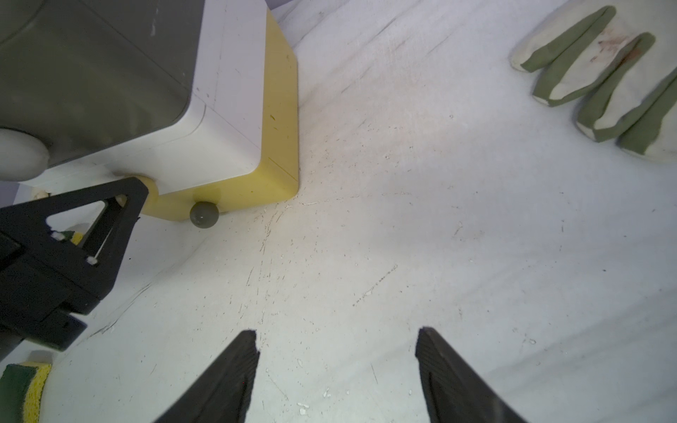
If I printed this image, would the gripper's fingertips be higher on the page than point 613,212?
no
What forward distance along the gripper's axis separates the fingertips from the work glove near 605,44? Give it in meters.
approximately 0.178 m
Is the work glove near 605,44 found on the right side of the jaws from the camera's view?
yes
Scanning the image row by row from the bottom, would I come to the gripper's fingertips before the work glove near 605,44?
yes
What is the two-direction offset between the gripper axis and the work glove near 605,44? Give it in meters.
right 0.231 m, then up 0.113 m
